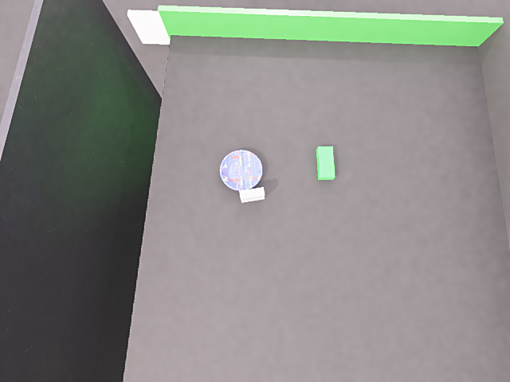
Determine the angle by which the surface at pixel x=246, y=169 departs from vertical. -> 90 deg
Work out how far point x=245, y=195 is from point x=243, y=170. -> 0.11 m
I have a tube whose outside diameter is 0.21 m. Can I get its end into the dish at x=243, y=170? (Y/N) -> N
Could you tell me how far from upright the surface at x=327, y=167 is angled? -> 90 deg
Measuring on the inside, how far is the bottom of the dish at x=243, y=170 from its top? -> 0.02 m
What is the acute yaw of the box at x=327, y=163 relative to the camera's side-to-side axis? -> 89 deg
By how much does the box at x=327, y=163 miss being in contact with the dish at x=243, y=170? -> 0.18 m
